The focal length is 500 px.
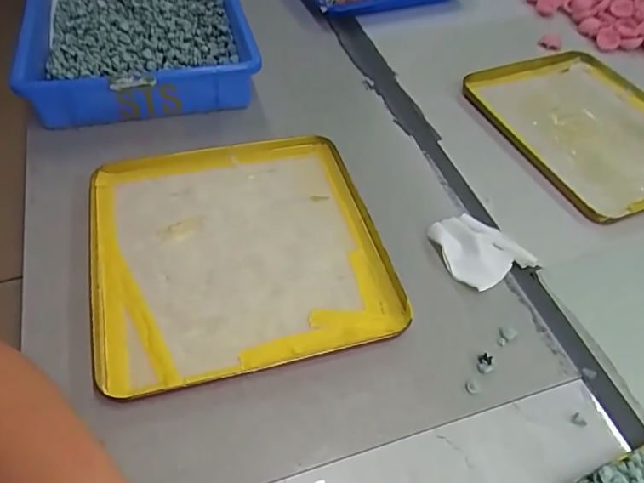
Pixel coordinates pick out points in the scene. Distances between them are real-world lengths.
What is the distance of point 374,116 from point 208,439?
1.436ft

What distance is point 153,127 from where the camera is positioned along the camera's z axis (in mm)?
558

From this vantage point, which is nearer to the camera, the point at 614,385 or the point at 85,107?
the point at 614,385

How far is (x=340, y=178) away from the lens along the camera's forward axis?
0.49 metres

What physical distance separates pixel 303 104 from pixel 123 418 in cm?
62.7

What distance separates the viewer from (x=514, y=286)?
43.5 centimetres

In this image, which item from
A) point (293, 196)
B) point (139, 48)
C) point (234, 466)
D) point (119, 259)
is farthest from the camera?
point (139, 48)

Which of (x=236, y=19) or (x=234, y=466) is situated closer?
(x=234, y=466)

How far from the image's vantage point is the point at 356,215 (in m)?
0.47

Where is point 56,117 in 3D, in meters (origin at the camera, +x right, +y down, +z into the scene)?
(-0.287, -0.134, 0.529)

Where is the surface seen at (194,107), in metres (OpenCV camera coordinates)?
(-0.147, -0.154, 0.569)

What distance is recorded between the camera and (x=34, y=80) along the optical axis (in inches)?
19.29

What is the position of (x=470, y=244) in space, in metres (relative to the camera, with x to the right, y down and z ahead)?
(0.133, 0.003, 0.448)

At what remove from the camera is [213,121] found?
22.94 inches

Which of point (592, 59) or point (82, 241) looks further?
point (592, 59)

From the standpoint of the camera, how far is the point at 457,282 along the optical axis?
42.6cm

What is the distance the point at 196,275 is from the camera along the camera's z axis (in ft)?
1.36

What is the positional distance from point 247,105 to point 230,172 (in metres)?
0.11

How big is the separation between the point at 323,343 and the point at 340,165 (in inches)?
7.89

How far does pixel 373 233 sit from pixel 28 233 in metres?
0.31

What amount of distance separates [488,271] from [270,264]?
0.19m

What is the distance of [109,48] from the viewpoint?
0.61 metres

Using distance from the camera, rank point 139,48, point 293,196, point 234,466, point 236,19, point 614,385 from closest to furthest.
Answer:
point 234,466 → point 614,385 → point 293,196 → point 139,48 → point 236,19
